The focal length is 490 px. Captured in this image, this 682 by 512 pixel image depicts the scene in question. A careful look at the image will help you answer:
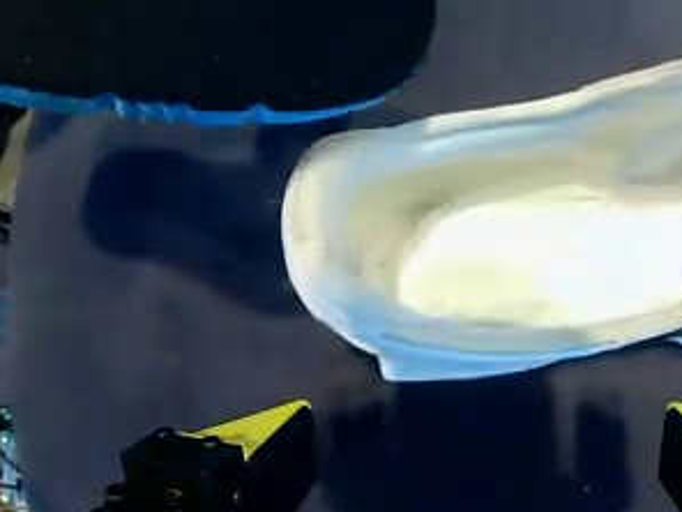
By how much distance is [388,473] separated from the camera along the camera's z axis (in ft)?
0.667

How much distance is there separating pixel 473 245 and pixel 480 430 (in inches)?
3.23

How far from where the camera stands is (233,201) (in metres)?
0.247

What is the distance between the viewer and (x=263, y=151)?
0.248 metres

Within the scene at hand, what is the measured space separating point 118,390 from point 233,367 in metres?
0.082

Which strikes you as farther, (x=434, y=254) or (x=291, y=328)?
(x=291, y=328)

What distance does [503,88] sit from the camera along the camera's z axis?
21.9 cm

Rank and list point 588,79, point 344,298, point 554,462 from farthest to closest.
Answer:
point 588,79 → point 554,462 → point 344,298

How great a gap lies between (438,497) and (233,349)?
118mm

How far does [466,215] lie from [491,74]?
9.0 cm

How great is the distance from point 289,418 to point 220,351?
14.3 cm

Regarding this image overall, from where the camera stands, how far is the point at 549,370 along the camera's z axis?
0.191 m

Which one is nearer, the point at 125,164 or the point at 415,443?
the point at 415,443

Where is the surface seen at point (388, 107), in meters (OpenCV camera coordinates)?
(0.021, -0.074, 0.234)

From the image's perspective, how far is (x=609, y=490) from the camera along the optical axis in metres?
0.174

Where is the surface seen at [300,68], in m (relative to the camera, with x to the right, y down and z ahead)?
(-0.011, -0.041, 0.103)

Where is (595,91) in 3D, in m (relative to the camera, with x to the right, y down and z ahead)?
(0.067, -0.045, 0.112)

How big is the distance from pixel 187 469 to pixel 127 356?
0.662ft

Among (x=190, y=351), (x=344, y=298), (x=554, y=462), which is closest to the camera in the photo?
(x=344, y=298)

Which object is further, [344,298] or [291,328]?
[291,328]

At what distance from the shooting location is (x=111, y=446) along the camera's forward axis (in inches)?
9.74

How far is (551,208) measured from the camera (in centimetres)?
17.2

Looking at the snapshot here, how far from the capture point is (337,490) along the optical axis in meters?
0.209
